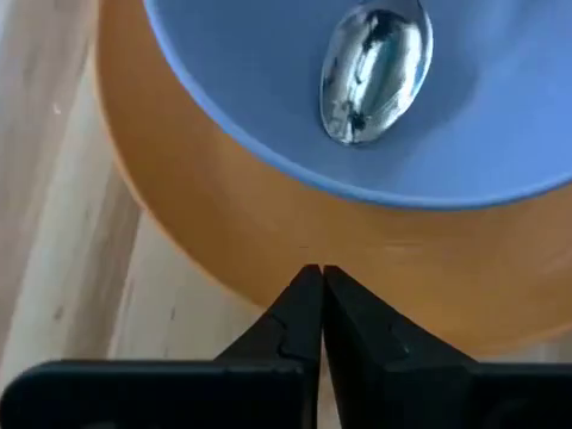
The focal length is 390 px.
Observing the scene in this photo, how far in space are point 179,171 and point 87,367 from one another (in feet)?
0.45

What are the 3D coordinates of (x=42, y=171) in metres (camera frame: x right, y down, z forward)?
(-0.114, -0.020, 0.181)

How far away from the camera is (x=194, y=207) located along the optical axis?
161 mm

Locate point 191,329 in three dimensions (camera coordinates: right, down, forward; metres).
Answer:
(-0.042, 0.051, 0.170)

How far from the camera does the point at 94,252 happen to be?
17.5cm

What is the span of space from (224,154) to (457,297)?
0.389 feet

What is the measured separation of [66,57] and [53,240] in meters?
0.09

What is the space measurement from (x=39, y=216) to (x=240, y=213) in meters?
0.09

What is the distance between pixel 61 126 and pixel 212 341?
0.12 meters

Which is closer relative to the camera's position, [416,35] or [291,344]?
[291,344]

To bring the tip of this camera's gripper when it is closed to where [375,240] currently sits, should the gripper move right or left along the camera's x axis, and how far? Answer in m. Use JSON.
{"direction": "right", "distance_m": 0.028}

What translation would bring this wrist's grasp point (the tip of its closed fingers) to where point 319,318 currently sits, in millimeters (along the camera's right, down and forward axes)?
(-6, 0, -36)

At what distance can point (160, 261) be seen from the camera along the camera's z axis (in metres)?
0.17

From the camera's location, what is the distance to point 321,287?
8.7 cm

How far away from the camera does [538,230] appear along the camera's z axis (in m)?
0.17

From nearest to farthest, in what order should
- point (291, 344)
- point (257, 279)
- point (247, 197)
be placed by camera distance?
point (291, 344) → point (257, 279) → point (247, 197)

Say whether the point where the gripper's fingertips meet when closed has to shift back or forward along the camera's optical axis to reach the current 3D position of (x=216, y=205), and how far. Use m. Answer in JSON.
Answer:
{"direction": "forward", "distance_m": 0.059}

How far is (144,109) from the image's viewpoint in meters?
0.16

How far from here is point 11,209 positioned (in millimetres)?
179

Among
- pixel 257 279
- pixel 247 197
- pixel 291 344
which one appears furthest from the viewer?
pixel 247 197

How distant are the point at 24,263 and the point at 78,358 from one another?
0.162 ft

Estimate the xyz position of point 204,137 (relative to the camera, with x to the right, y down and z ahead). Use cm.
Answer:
(-3.7, -3.5, 17.6)

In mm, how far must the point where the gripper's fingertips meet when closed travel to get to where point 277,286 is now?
48

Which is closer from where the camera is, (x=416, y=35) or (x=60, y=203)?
(x=416, y=35)

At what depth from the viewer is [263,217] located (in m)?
0.17

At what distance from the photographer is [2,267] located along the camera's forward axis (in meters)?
0.17
